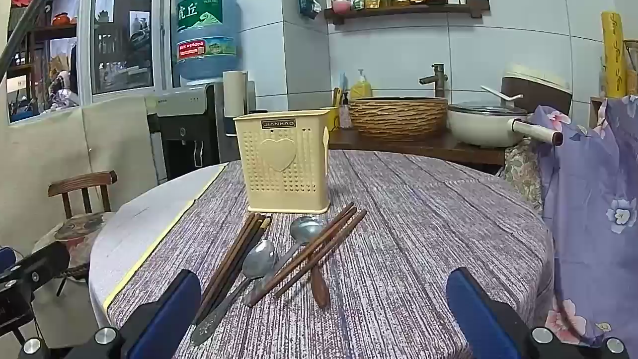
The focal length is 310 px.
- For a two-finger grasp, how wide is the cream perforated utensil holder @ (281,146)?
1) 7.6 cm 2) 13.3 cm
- 2)
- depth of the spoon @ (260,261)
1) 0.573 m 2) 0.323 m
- 2)
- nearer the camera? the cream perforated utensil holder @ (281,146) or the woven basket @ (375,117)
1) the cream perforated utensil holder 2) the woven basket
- 1)
